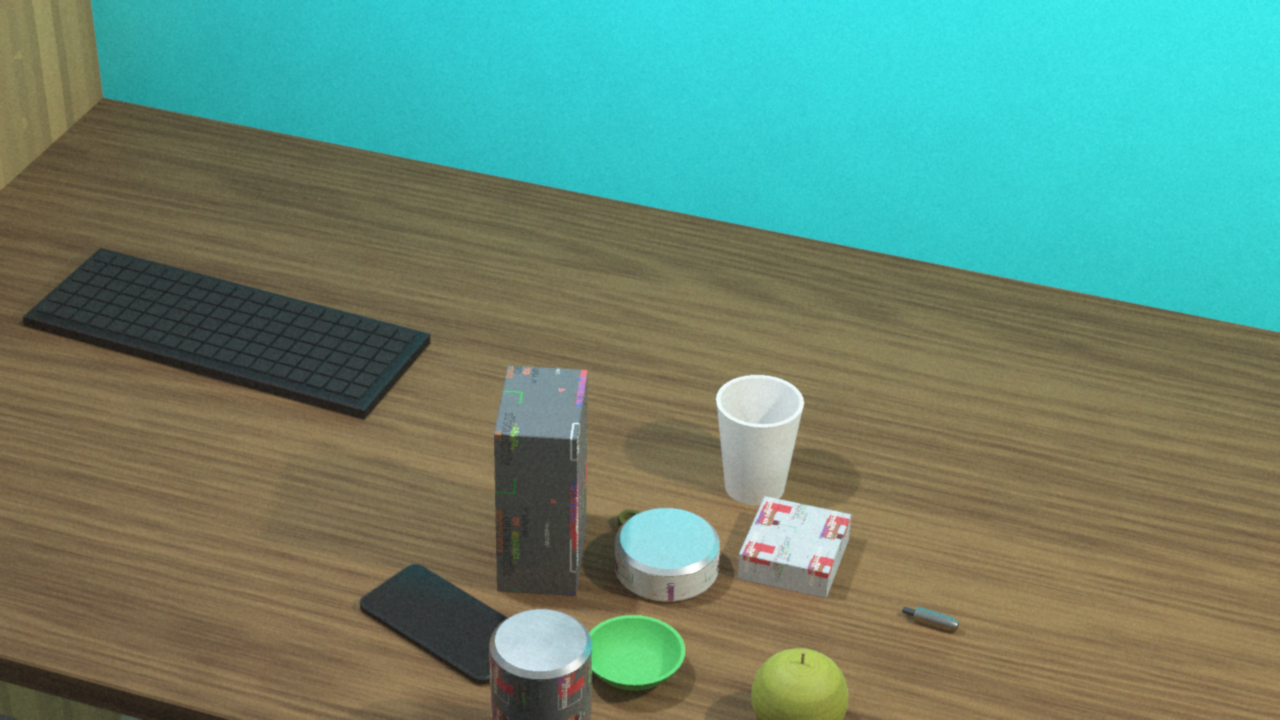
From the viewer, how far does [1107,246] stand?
224.6cm

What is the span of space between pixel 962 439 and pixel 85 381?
79.0 centimetres

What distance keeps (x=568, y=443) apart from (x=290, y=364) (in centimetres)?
41.3

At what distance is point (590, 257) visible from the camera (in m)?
2.317

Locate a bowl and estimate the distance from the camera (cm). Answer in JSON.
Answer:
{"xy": [635, 652], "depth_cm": 184.7}

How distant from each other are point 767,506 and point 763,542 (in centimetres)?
4.7

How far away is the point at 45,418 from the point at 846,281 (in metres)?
0.766

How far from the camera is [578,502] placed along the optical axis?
1.869 m

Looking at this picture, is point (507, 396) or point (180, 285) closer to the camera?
point (507, 396)

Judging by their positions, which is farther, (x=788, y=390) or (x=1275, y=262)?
(x=1275, y=262)

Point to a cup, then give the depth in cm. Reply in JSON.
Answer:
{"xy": [757, 435], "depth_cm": 195.1}

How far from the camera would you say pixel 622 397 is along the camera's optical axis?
6.984 feet

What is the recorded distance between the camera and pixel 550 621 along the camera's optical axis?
171.7 centimetres

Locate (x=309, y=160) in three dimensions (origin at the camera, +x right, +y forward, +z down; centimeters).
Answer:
(-34.5, 245.8, -20.8)

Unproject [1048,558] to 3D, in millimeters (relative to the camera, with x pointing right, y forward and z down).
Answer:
(339, 1957, 165)

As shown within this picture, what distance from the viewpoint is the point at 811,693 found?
173.4cm

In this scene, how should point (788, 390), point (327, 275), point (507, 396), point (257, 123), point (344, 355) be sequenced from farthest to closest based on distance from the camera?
point (257, 123) > point (327, 275) > point (344, 355) > point (788, 390) > point (507, 396)

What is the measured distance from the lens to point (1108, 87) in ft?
7.068

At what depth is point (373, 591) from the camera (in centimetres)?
189.4
